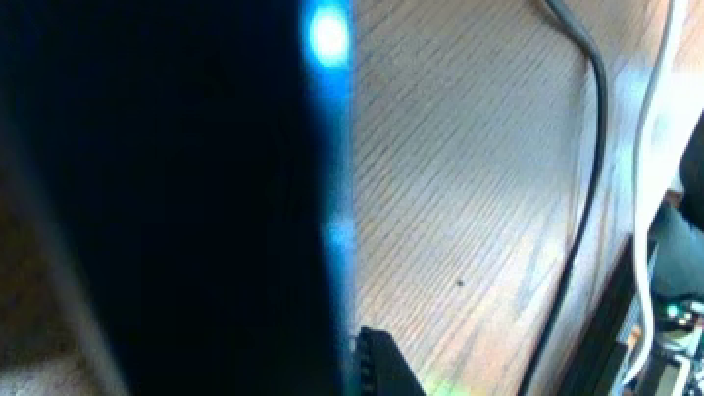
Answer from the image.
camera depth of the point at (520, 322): 31 centimetres
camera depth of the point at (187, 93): 9 centimetres
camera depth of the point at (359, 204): 15 centimetres
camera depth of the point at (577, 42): 25 centimetres
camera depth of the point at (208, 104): 9 centimetres
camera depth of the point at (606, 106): 31 centimetres
